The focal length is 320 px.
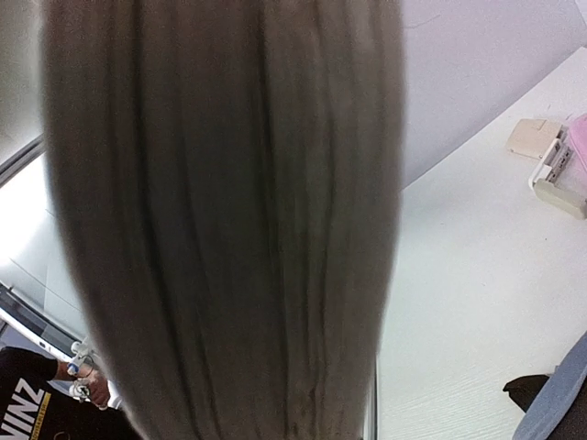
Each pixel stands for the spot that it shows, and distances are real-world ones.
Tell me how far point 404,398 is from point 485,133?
0.55 meters

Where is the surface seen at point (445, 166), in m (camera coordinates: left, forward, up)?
(-0.354, 0.639, 0.121)

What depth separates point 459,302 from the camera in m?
0.42

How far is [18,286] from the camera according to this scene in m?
2.44

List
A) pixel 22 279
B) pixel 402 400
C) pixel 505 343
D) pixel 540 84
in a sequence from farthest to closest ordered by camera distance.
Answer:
pixel 22 279
pixel 540 84
pixel 402 400
pixel 505 343

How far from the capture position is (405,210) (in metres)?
0.67

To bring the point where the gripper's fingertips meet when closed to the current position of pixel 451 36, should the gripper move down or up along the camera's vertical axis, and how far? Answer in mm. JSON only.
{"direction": "up", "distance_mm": 425}

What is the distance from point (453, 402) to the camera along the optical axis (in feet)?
1.08

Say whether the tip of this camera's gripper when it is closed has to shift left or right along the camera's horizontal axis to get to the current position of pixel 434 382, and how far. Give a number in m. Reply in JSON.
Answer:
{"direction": "right", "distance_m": 0.206}

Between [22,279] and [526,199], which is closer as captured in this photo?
[526,199]

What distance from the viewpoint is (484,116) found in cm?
59.5

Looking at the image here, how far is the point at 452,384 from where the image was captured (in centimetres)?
34.8

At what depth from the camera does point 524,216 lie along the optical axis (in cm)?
40.0

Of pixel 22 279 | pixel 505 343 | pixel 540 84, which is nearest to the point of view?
pixel 505 343

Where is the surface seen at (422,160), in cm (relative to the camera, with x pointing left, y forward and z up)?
(-32.0, 69.1, 14.1)

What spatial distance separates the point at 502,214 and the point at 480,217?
44 mm

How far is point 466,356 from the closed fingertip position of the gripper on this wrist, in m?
0.38

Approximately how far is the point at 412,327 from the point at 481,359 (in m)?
0.14

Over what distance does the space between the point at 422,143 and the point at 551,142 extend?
0.31m

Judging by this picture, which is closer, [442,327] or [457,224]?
[442,327]

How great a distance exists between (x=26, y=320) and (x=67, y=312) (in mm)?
1689

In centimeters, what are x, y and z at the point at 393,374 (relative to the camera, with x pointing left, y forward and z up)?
(-16.7, 44.0, -24.3)

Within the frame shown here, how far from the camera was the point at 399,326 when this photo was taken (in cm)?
49.5

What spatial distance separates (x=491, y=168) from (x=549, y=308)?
314mm

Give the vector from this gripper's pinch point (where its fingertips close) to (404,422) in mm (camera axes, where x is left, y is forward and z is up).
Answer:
(-165, 274, -236)

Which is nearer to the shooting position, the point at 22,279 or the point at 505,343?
the point at 505,343

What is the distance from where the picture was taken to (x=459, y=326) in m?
0.40
